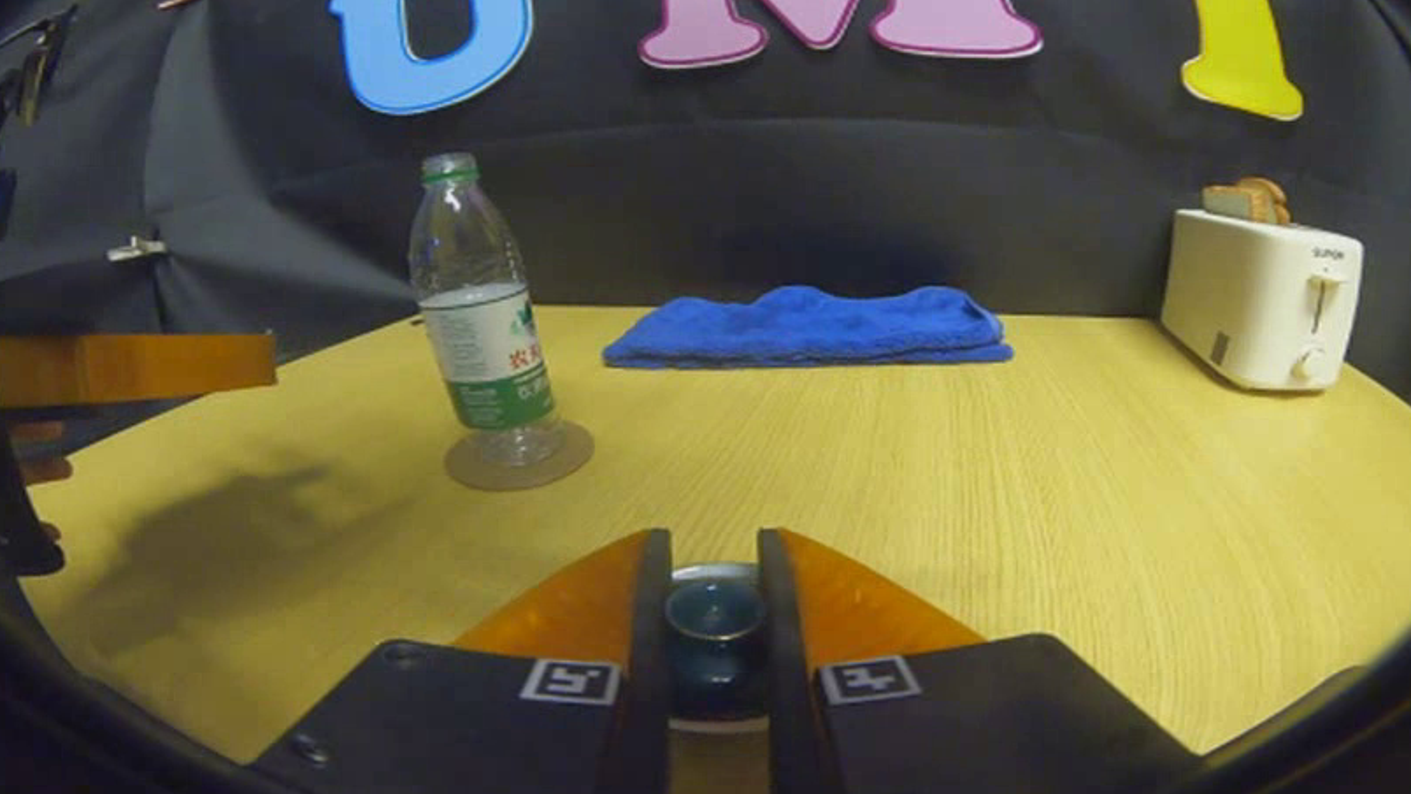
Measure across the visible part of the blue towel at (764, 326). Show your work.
Actual span ~ 34.7 cm
Endpoints: (630, 329), (998, 322)
Span in pixels = sqrt((998 - 630)**2 + (329 - 322)**2) = 368 px
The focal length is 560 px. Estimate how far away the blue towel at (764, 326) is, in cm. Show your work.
Distance from the camera = focal length * actual span / span in pixels = 560 * 34.7 / 368 = 52.8 cm
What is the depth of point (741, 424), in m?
0.371
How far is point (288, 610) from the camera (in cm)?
17.9
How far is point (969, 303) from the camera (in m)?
0.505
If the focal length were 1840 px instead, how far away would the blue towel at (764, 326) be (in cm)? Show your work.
Distance from the camera = focal length * actual span / span in pixels = 1840 * 34.7 / 368 = 173.5 cm
